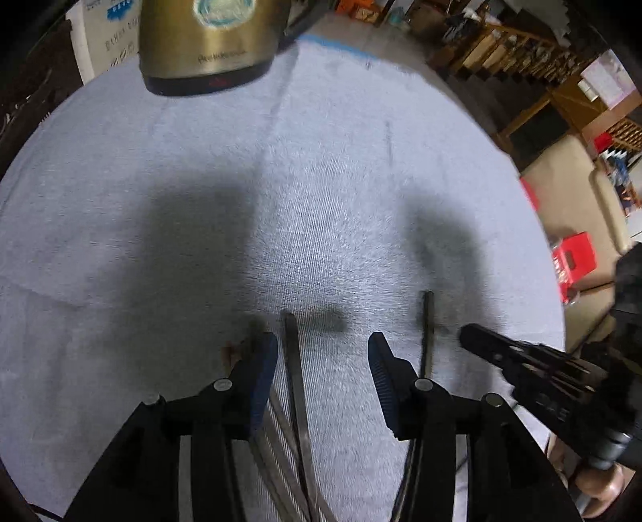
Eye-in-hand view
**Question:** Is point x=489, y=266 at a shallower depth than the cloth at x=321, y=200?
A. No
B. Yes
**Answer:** A

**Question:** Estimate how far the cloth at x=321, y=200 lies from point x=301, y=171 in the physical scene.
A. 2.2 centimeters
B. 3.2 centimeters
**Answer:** B

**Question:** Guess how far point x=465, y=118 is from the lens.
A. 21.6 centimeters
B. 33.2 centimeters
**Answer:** B

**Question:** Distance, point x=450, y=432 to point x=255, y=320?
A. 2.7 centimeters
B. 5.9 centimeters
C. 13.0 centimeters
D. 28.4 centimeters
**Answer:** C

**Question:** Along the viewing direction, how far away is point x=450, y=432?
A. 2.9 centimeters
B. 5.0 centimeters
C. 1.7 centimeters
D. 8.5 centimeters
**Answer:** B

